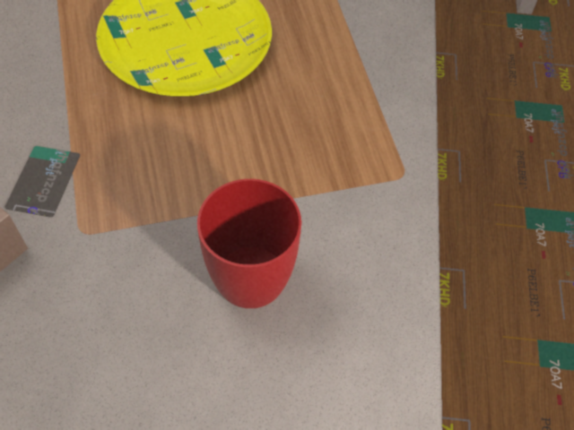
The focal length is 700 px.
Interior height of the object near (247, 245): 4.1 inches
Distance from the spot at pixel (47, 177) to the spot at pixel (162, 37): 9.4 inches
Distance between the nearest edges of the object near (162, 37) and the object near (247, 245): 7.7 inches
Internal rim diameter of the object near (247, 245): 3.4 inches
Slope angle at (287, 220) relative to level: 87 degrees
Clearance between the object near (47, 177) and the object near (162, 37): 4.0 inches
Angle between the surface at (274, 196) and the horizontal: 89 degrees
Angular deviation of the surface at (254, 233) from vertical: 10 degrees
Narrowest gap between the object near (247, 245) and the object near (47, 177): 7.1 inches
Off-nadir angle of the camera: 32 degrees
